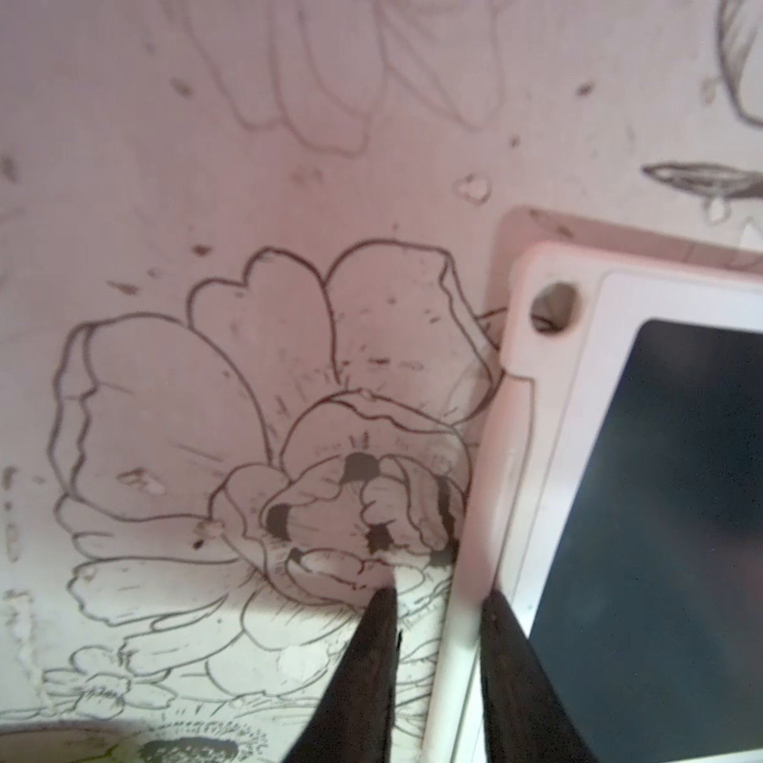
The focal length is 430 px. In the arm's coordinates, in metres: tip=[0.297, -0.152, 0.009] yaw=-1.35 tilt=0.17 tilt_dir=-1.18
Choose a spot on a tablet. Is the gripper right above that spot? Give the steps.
Tablet: at (747, 440)
Going straight down, the gripper lands at: (440, 610)
Gap right in the image ~ 0.064 m
Gap up in the image ~ 0.037 m
Image right, in the arm's axes = (cos(yaw), sin(yaw)) = (cos(-1.35), sin(-1.35)) = (0.219, -0.976)
Image up, in the arm's axes = (-sin(yaw), cos(yaw)) = (0.976, 0.219)
Move = gap right * image right + gap up * image up = 0.064 * (0.219, -0.976) + 0.037 * (0.976, 0.219) = (0.050, -0.054) m
Target = tip + move = (0.297, -0.152) + (0.050, -0.054) = (0.347, -0.206) m
Distance to move = sqrt(0.050**2 + (-0.054)**2) = 0.074 m
Lined up (within 0.02 m)? 0.074 >= 0.02, so no
